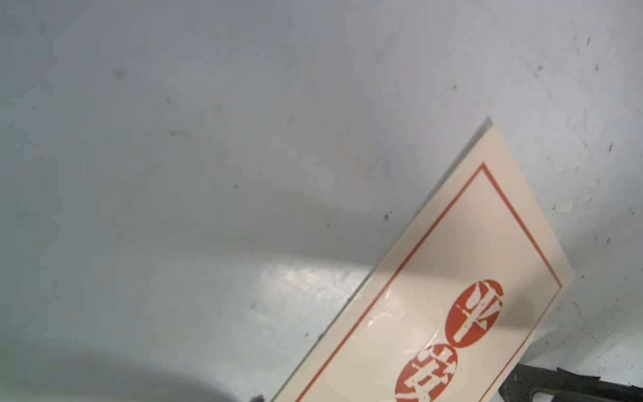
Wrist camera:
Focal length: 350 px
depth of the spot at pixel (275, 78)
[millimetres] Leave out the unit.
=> 71
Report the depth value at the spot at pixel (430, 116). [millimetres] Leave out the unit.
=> 87
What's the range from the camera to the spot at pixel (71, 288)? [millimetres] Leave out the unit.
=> 71
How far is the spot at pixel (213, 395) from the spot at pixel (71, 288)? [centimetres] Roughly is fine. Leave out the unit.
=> 4
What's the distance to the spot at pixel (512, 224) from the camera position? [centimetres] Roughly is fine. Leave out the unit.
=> 12
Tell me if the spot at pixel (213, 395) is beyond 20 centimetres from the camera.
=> nope
